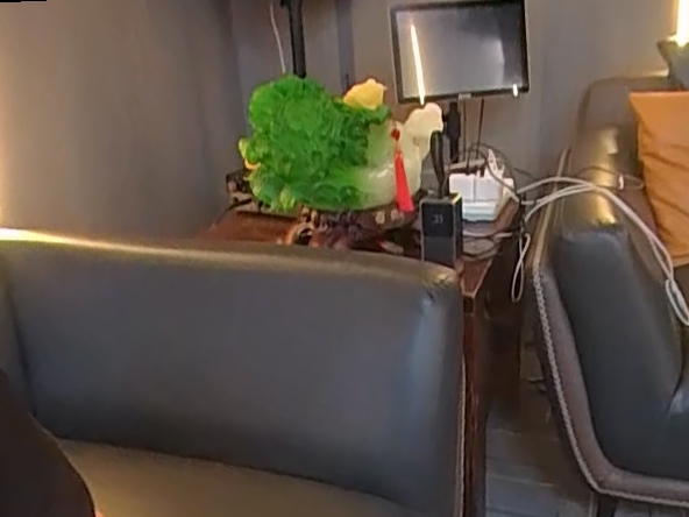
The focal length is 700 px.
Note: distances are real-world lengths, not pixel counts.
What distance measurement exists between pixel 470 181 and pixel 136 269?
0.591 metres

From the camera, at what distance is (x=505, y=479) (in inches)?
54.38

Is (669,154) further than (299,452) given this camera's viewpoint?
Yes

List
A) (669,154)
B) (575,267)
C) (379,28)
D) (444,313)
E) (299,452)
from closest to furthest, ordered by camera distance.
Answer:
(444,313) < (299,452) < (575,267) < (669,154) < (379,28)

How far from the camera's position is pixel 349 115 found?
1072 mm

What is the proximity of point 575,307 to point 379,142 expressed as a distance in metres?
0.397

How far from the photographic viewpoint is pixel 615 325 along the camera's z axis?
3.503 feet

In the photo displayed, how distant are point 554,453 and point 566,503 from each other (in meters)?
0.104

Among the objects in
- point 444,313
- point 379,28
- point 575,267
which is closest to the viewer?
point 444,313

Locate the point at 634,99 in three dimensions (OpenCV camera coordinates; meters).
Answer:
(0.579, -0.317, 1.387)

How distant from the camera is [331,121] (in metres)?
1.027

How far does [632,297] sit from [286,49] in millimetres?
939

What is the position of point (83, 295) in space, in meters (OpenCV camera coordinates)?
(-0.393, 0.055, 1.047)

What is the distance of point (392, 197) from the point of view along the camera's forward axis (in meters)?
1.107

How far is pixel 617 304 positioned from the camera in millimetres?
1047

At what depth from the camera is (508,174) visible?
1.235 metres

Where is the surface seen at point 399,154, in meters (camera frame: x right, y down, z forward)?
(0.091, -0.172, 1.147)

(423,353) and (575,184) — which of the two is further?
(575,184)

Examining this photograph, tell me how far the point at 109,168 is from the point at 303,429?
0.993m

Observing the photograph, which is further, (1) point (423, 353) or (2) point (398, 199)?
(2) point (398, 199)

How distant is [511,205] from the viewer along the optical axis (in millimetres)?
1197

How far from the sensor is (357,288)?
842 mm

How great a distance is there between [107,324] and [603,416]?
773 millimetres
